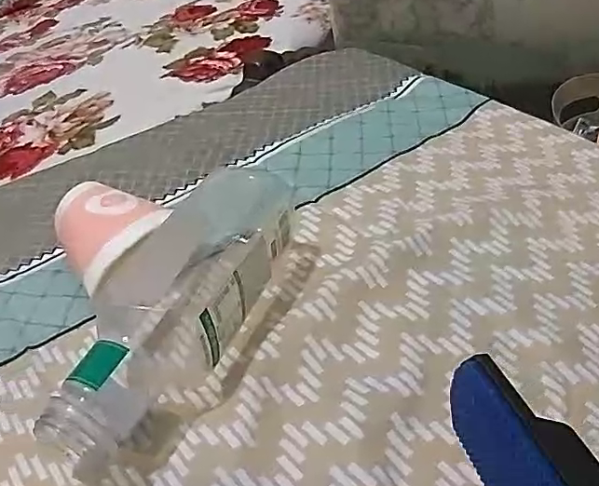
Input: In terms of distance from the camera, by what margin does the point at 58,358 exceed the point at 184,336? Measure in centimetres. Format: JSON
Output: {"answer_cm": 5}
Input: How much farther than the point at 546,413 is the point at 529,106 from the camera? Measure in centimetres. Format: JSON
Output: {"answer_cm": 40}
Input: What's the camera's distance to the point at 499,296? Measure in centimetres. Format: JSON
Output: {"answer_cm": 33}
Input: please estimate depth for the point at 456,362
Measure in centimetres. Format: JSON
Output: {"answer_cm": 30}
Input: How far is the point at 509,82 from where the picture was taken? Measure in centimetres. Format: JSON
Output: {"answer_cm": 66}
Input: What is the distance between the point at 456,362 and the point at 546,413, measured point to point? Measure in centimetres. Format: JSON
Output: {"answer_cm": 6}
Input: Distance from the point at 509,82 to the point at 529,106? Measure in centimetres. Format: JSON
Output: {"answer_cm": 4}
